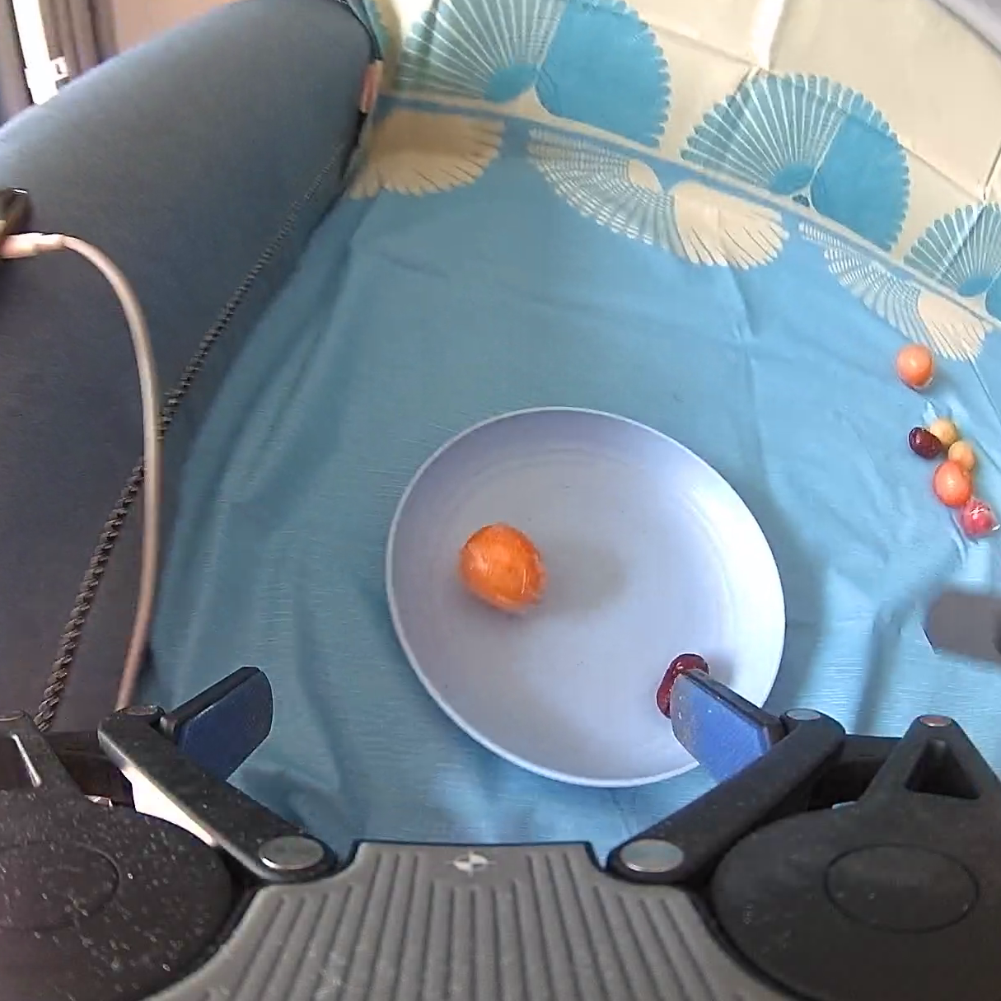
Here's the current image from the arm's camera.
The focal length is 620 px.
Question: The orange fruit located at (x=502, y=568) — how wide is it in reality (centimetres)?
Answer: About 4.2 cm, judging by the image.

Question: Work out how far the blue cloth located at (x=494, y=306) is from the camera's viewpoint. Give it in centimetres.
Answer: Roughly 40.1 cm from the viewpoint.

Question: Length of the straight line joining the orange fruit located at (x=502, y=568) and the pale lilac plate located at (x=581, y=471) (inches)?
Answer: roughly 3.4 in

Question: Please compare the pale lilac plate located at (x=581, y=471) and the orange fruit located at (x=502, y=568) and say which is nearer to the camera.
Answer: The orange fruit is closer to the camera.

